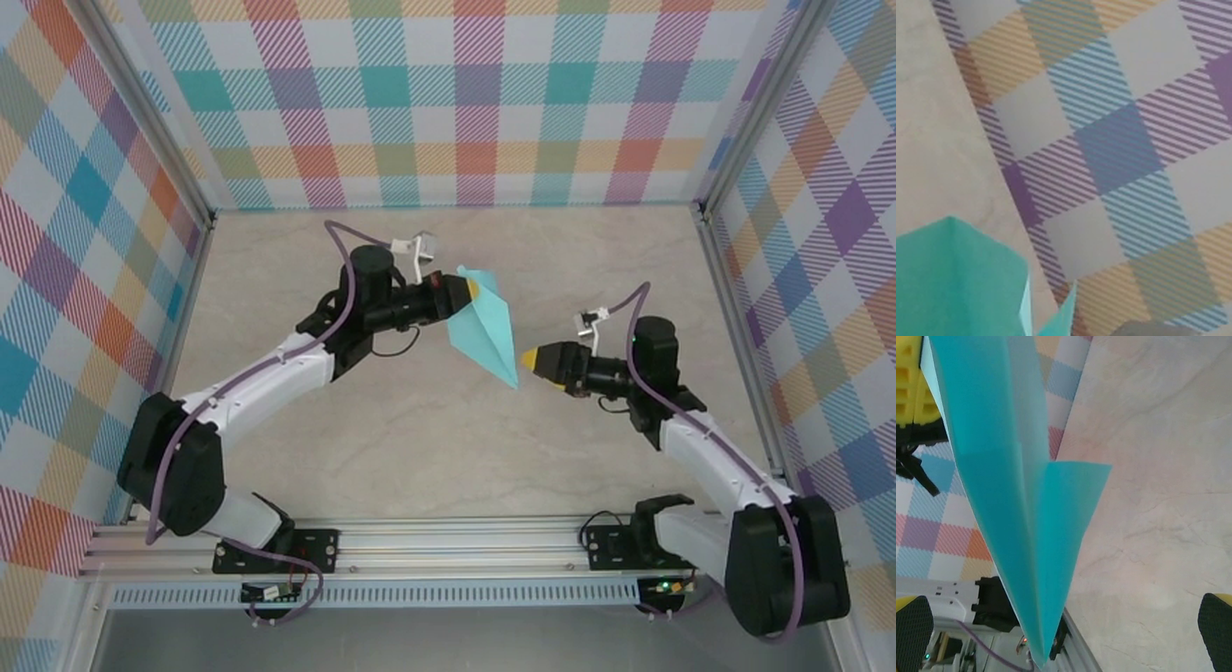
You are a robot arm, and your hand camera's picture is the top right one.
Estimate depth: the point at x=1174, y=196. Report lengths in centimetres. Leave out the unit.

68.1

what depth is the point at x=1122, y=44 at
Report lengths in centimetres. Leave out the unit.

69.9

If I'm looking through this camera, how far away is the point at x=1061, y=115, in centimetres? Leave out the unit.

73.1

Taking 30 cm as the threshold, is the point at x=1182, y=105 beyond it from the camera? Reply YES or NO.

YES

